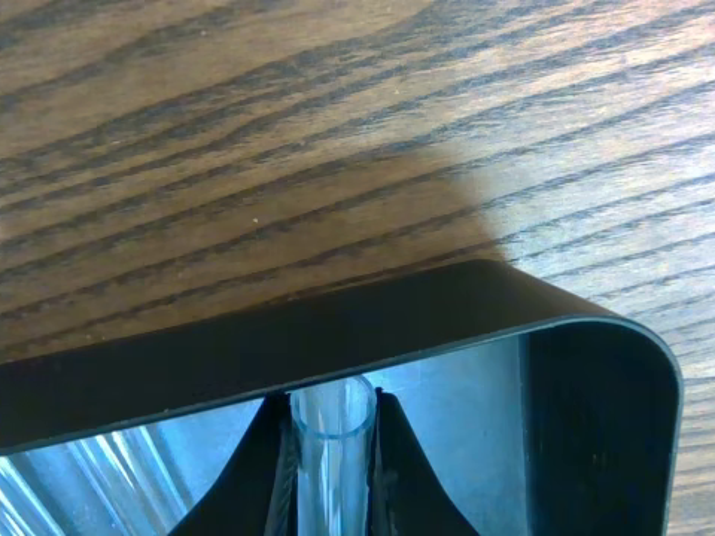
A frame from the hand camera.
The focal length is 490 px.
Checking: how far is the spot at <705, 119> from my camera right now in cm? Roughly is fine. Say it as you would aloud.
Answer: twelve centimetres
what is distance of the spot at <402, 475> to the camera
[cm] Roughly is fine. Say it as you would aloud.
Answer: seven centimetres
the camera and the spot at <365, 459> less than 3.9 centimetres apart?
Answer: no
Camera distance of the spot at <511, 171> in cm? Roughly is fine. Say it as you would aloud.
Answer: eleven centimetres
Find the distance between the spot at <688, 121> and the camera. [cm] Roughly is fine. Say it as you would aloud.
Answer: twelve centimetres
